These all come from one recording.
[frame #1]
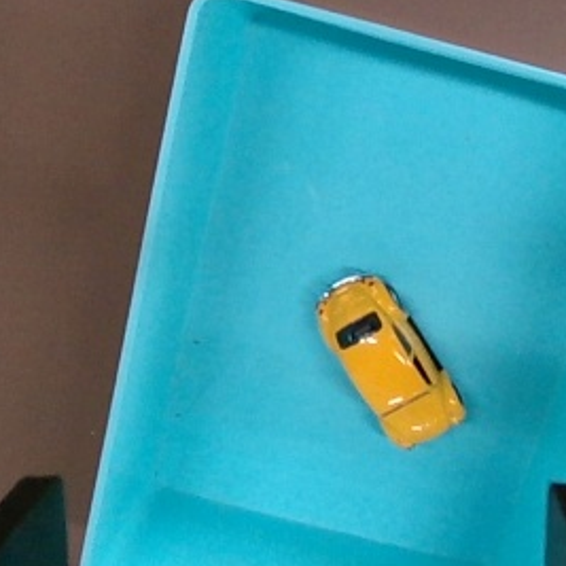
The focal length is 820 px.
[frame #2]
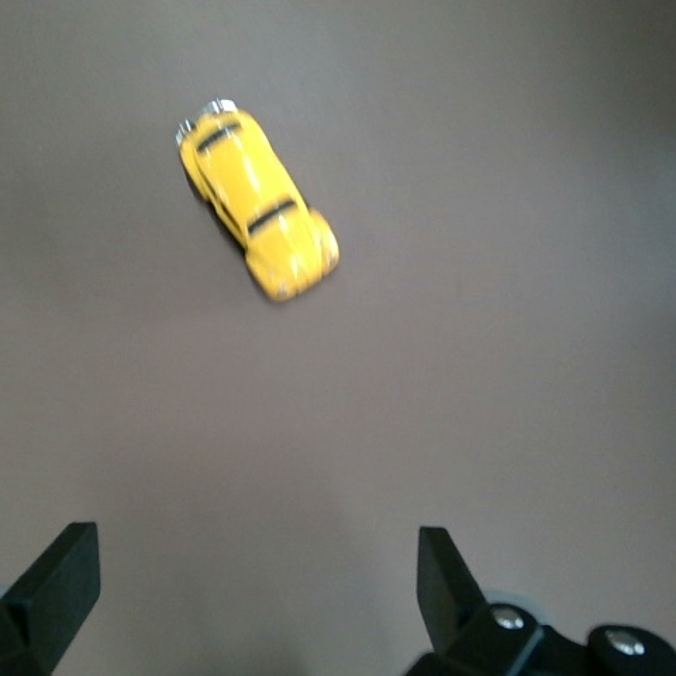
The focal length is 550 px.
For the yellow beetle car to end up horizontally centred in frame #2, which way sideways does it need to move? Right
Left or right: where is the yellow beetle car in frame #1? Right
